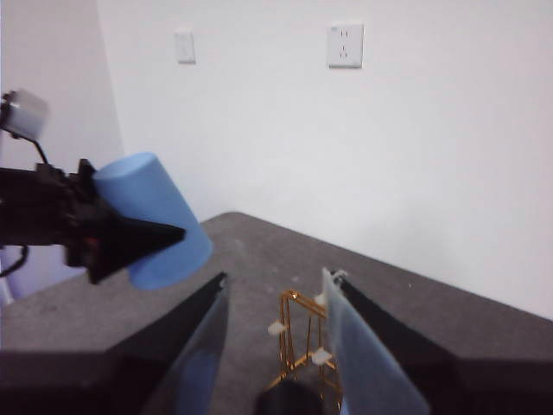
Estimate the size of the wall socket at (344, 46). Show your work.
Physical size ≈ 7.8 cm
Opposite edges: (327, 46), (362, 46)
Apparent size = 362 − 327 = 35 px
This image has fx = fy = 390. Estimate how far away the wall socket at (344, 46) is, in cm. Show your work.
Depth = focal length × physical size ÷ apparent size = 390 × 7.8 ÷ 35 = 86.9 cm
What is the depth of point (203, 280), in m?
0.900
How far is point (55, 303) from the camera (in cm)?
82.8
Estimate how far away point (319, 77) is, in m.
0.893
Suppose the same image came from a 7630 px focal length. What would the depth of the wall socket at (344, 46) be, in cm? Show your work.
Depth = focal length × physical size ÷ apparent size = 7630 × 7.8 ÷ 35 = 1700.4 cm
